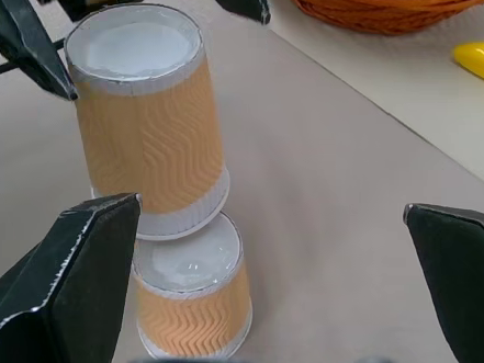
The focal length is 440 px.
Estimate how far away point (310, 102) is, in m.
0.398
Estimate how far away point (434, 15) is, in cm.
43.1
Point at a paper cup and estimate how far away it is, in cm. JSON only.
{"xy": [136, 56], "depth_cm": 15.4}
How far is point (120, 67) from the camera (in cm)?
14.9
